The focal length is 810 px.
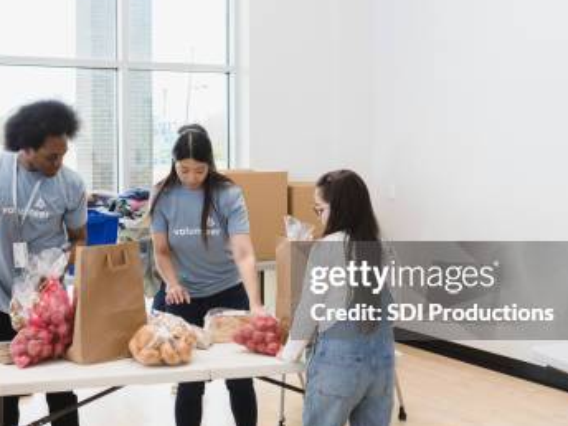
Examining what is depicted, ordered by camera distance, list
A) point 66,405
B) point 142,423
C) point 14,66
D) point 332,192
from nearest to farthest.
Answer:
point 332,192, point 66,405, point 142,423, point 14,66

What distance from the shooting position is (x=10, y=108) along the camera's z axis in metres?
5.26

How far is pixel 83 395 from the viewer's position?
466cm

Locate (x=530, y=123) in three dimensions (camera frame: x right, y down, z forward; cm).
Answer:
(151, -56, 511)

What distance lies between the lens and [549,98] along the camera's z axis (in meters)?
5.00

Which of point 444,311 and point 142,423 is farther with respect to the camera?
point 444,311

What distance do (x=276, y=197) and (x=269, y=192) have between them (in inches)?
2.3

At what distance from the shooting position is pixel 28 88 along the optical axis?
209 inches

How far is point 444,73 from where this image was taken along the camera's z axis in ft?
18.7

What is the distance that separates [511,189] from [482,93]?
2.17 feet

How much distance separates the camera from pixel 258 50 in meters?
5.97

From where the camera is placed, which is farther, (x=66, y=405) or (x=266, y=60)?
(x=266, y=60)

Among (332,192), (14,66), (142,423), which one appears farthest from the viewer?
(14,66)

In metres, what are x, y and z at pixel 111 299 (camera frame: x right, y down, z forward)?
(-0.55, 0.28, 2.54)

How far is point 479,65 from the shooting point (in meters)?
5.43

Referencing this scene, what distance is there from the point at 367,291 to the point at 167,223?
1.02 metres

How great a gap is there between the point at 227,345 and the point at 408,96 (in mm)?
3616

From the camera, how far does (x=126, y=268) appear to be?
2561 millimetres

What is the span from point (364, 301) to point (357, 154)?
3.96 meters

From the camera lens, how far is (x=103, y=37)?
5518mm

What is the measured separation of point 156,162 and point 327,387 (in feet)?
11.8

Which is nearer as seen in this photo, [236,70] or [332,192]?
[332,192]

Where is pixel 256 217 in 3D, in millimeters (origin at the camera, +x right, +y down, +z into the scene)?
(-185, 27, 5407)
